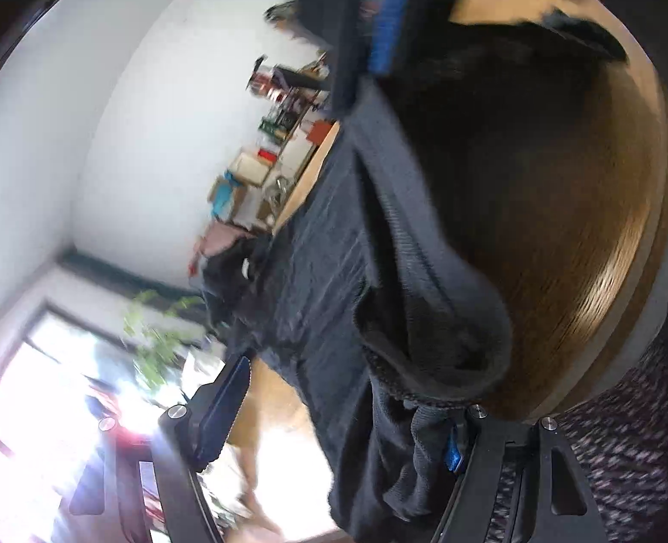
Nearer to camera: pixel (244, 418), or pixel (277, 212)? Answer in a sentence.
In the depth comparison of pixel (244, 418) and pixel (277, 212), the closer one is pixel (244, 418).

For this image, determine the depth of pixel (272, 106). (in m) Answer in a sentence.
Seen from the camera, pixel (272, 106) lies at a depth of 2.13 m.

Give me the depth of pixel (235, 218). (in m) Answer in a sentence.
The camera sees pixel (235, 218) at a depth of 2.25 m.

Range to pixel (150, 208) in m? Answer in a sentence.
The range from the camera to pixel (150, 208) is 2.29 m.

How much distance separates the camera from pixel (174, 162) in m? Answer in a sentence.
Pixel (174, 162) sits 2.15 m from the camera.

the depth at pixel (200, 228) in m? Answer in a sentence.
The distance between the lens and pixel (200, 228) is 2.57 m.

